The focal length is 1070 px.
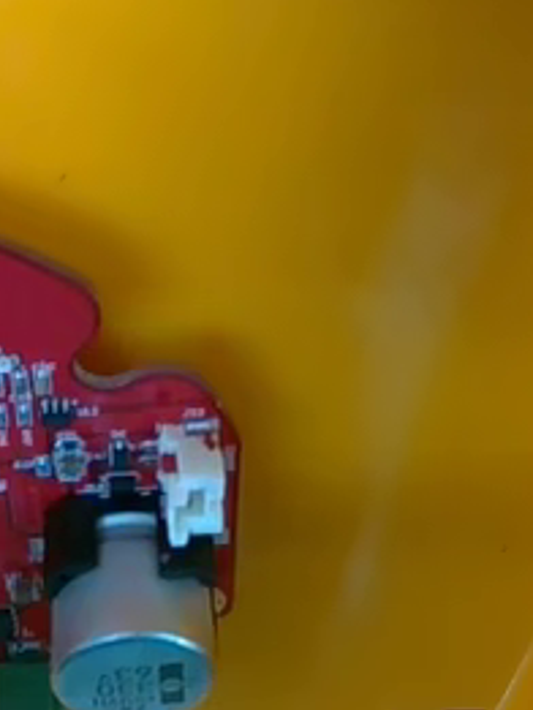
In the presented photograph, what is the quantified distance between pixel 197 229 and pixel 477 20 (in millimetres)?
32

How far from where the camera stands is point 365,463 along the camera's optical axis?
0.405 feet

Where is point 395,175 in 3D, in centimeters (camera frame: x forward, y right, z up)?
(10.3, 1.2, 1.7)

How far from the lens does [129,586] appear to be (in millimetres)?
103

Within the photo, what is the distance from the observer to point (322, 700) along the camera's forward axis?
14.6cm

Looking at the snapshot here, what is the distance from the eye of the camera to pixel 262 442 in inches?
4.70

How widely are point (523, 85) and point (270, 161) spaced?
0.079ft

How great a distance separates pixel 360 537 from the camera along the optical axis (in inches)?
5.11

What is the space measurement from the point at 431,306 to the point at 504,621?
0.164ft

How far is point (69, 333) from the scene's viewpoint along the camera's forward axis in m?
0.094

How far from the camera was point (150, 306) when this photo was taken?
10.7cm

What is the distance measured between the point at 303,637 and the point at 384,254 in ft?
0.181

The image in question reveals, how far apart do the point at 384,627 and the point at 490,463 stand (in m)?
0.028

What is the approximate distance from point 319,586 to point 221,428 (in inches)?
1.45

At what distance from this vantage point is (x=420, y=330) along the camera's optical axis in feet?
0.374

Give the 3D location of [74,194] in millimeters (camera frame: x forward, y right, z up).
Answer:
(99, -18, 15)

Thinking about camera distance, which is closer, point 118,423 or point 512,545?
point 118,423

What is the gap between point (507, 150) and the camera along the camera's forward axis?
10.3cm

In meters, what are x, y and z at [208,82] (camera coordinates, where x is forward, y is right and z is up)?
(0.095, -0.005, 0.025)
